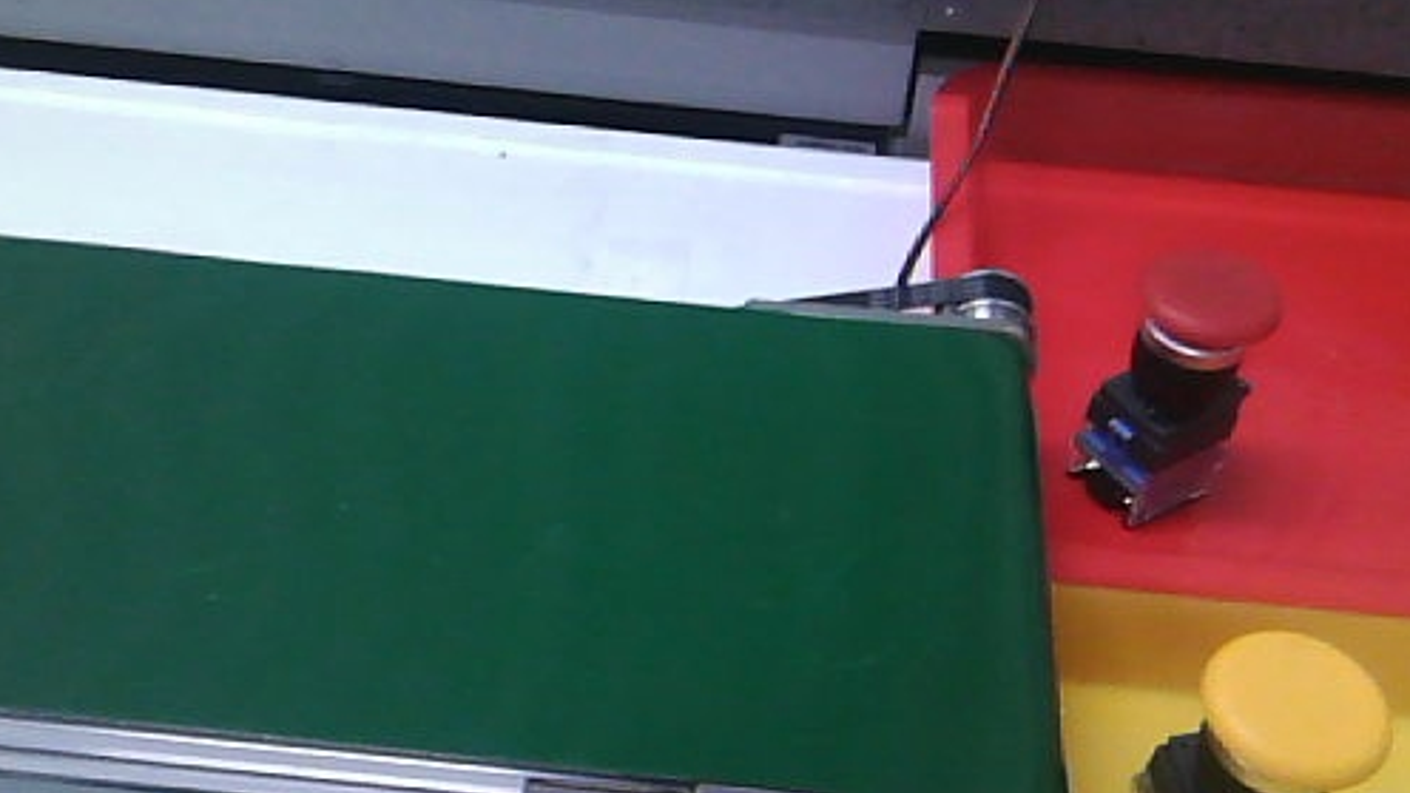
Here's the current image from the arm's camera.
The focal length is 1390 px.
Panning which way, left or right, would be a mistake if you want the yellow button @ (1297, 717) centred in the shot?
left

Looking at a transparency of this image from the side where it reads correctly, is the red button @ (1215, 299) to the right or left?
right

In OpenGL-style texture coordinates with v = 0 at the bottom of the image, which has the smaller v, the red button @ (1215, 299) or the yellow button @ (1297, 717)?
the yellow button

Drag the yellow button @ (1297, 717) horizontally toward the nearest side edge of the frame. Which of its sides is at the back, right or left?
left

